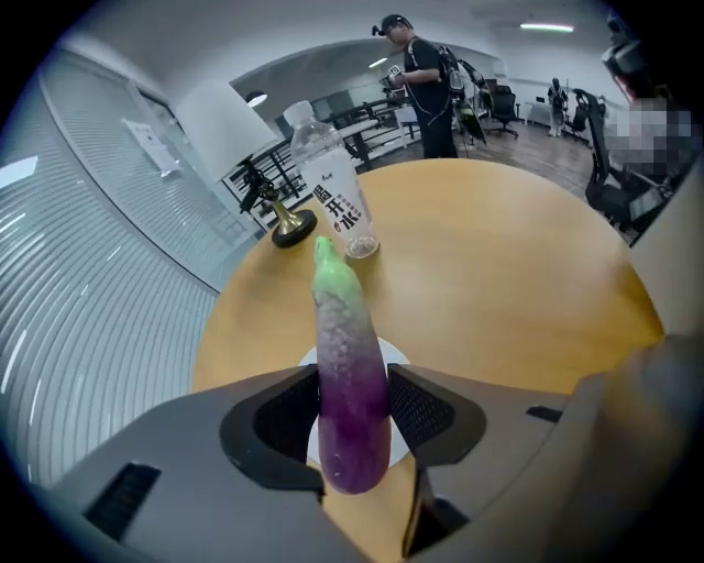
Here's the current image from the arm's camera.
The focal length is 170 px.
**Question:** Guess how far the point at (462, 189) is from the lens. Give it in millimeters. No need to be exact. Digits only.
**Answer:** 294

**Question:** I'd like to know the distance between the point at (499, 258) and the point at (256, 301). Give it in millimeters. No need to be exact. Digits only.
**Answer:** 431

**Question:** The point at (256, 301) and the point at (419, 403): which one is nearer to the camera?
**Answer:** point at (419, 403)

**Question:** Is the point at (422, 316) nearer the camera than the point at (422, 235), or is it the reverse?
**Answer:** point at (422, 316)

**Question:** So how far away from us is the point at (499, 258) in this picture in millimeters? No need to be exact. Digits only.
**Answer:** 187

